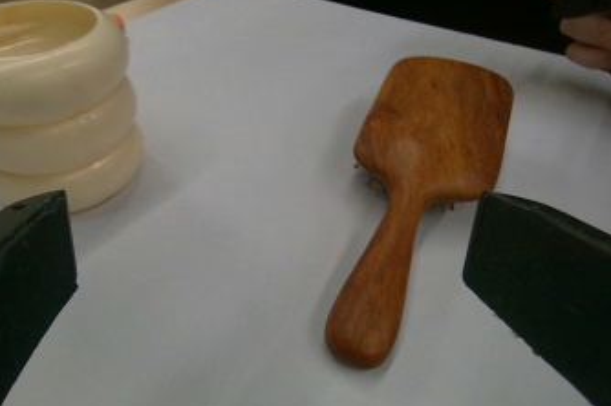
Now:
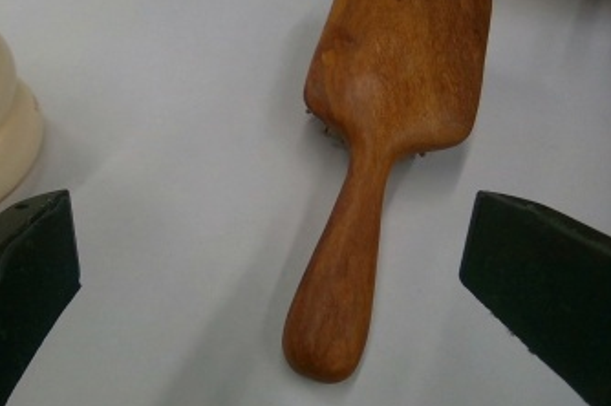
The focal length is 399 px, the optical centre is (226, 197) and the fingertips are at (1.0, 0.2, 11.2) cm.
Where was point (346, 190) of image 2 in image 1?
[385, 221]
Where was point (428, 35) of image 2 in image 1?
[458, 114]
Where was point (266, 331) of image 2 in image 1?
[310, 328]
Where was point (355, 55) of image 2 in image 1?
[398, 124]
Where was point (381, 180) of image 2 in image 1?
[415, 217]
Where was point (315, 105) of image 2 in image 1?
[363, 158]
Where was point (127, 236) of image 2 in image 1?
[197, 243]
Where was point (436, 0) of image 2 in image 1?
[465, 91]
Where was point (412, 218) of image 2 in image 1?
[440, 257]
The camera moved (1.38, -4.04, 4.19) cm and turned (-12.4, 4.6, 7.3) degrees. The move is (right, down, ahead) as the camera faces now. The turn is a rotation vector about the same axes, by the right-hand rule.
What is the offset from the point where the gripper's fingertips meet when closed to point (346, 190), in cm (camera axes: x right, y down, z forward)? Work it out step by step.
In image 1: (385, 221)
Lens distortion: small
With the camera's turn undone = (385, 221) rotated by (12.4, -4.6, -7.3) degrees = (347, 117)
Disparity in y = 117 - 190 = -73 px
Pixels from centre = 117 - 197 = -80 px
Depth = (focal length * move down - pixels from centre * move ahead) / disparity = (399 * (-4.04) - (-80) * 4.19) / (-73) = (-1611.96 - (-335.2)) / (-73) = -1276.76 / (-73) = 17.5 cm
Right of the camera = (x - centre x) * depth / focal length = (346 - 226) * 17.5 / 399 = 5.3 cm
Down from the camera = (y - centre y) * depth / focal length = (190 - 197) * 17.5 / 399 = -0.3 cm
From the fingertips = (right, down, depth) - fingertips = (5.3, -0.3, 17.5) - (1.0, 0.2, 11.2) = (4.3, -0.5, 6.3) cm
Between the fingers? no
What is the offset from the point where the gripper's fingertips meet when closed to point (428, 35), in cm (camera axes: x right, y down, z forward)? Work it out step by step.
In image 1: (458, 114)
Lens distortion: small
With the camera's turn undone = (458, 114) rotated by (12.4, -4.6, -7.3) degrees = (415, -5)
Disparity in y = -5 - 35 = -40 px
Pixels from centre = -5 - 197 = -202 px
Depth = (focal length * move down - pixels from centre * move ahead) / disparity = (399 * (-4.04) - (-202) * 4.19) / (-40) = (-1611.96 - (-846.38)) / (-40) = -765.58 / (-40) = 19.1 cm
Right of the camera ~ 9.8 cm
Down from the camera ~ -7.9 cm
From the fingertips = (right, down, depth) - fingertips = (9.8, -7.9, 19.1) - (1.0, 0.2, 11.2) = (8.8, -8.1, 7.9) cm
Between the fingers? no
